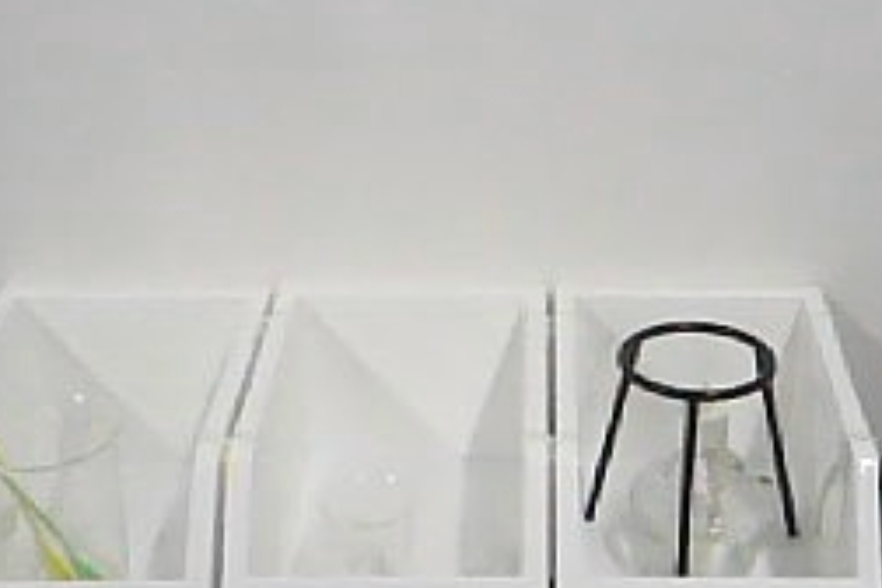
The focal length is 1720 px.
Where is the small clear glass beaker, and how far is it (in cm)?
(372, 495), 98.2 cm
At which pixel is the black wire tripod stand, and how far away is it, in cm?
(761, 376), 98.7 cm
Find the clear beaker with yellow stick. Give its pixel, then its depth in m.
(50, 428), 0.993 m
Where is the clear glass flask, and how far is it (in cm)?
(736, 530), 92.0 cm
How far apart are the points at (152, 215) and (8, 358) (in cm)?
11.2
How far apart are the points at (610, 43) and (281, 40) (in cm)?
17.8
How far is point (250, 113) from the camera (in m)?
0.946
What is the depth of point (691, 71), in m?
0.938
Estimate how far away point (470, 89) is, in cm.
94.3
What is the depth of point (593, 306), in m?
0.985
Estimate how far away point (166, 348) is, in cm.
98.5
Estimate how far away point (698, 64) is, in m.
0.936
